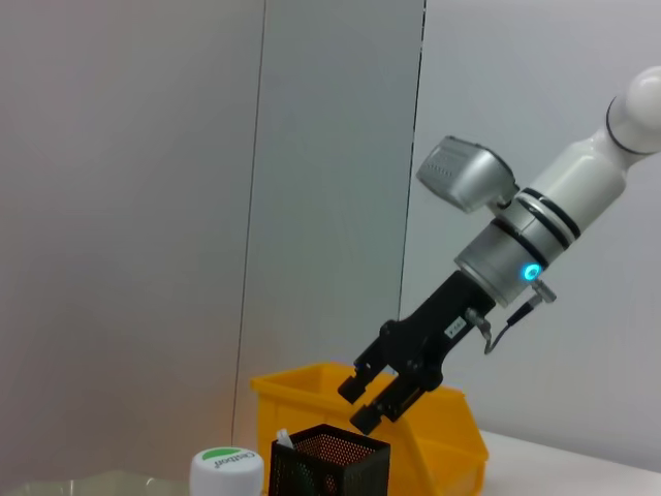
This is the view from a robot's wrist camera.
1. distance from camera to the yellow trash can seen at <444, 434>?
About 68.8 centimeters from the camera.
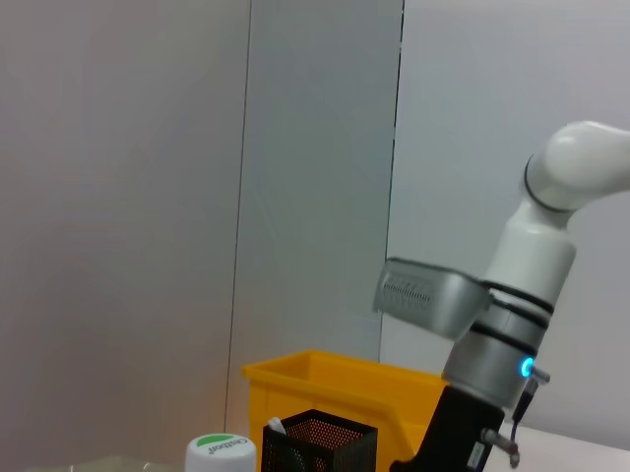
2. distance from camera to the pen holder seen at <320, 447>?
About 47.4 centimeters from the camera.
